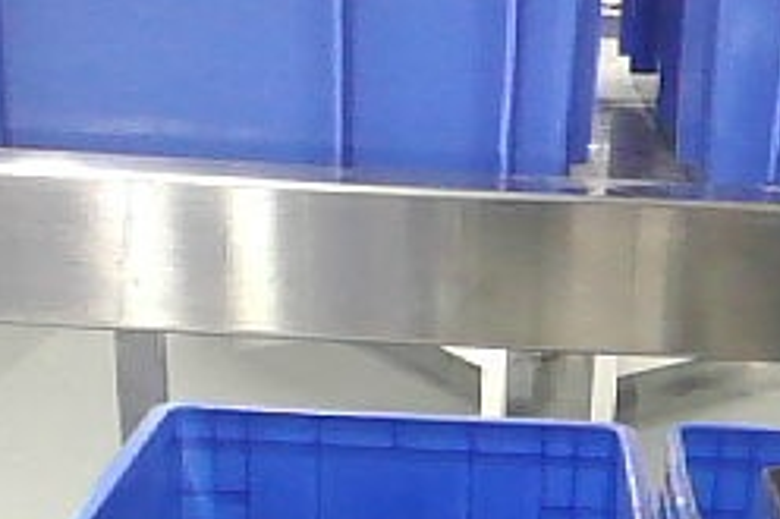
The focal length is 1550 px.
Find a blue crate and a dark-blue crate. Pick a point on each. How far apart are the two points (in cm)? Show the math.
Blue crate: pixel (221, 485), depth: about 123.8 cm
Dark-blue crate: pixel (718, 467), depth: about 116.4 cm
Offset across the image: about 38.4 cm
Depth offset = 123.8 - 116.4 = 7.4 cm
Straight-line distance = sqrt(offset across the image^2 + depth offset^2) = sqrt(38.4^2 + 7.4^2) = 39.1 cm
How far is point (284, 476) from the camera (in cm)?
122.3
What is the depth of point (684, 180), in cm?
61.0
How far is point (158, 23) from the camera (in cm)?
58.5
